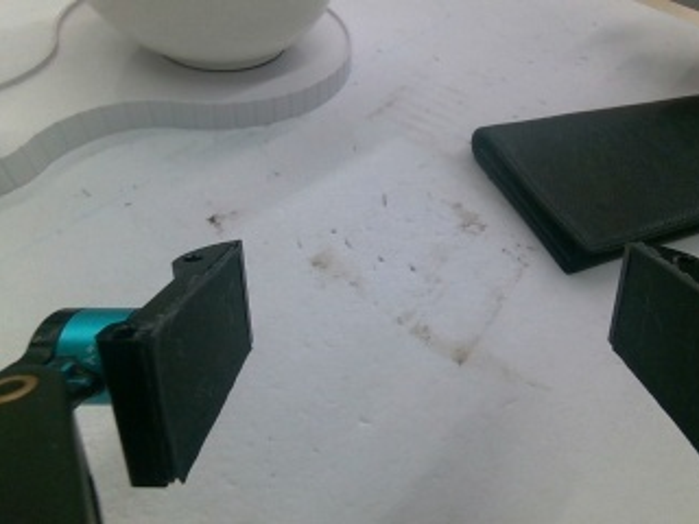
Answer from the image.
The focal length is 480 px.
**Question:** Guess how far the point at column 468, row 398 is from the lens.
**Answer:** Measured from the camera, the point at column 468, row 398 is 166mm away.

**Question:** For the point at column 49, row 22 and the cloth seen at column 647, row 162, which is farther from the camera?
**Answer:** Between the point at column 49, row 22 and the cloth seen at column 647, row 162, the object deeper in the scene is the point at column 49, row 22.

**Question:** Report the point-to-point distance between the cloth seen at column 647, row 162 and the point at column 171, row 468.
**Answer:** In the real scene, the cloth seen at column 647, row 162 and the point at column 171, row 468 are separated by 264mm, point to point.

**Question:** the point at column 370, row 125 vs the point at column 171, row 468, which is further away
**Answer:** Of the pair the point at column 370, row 125 and the point at column 171, row 468, the one farther out is the point at column 370, row 125.

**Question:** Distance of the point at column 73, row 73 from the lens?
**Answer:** The point at column 73, row 73 sits 250mm from the camera.

